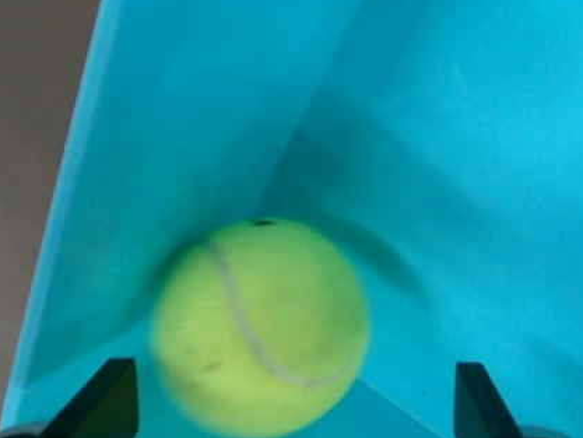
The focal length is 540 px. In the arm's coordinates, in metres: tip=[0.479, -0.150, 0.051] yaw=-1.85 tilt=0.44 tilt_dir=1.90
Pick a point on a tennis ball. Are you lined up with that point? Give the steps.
Tennis ball: at (259, 325)
Going straight down, the gripper lands at: (300, 374)
Gap right in the image ≈ -0.006 m
Gap up in the image ≈ 0.024 m
Image right, in the arm's axes = (cos(yaw), sin(yaw)) = (cos(-1.85), sin(-1.85)) = (-0.276, -0.961)
Image up, in the arm's axes = (-sin(yaw), cos(yaw)) = (0.961, -0.276)
Move = gap right × image right + gap up × image up = -0.006 × (-0.276, -0.961) + 0.024 × (0.961, -0.276) = (0.025, -0.001) m
New position = tip + move = (0.479, -0.150) + (0.025, -0.001) = (0.504, -0.151) m
Distance to move = √(0.025² + (-0.001)²) = 0.025 m
Lined up (within 0.02 m)? 0.025 ≥ 0.02, so no
